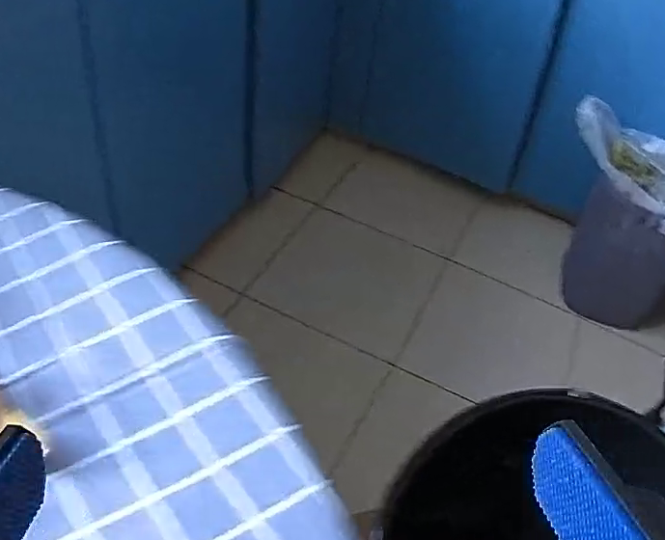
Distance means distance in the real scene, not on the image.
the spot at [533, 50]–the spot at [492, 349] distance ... 0.571 m
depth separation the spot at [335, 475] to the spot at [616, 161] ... 0.128 m
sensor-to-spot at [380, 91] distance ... 1.278 m
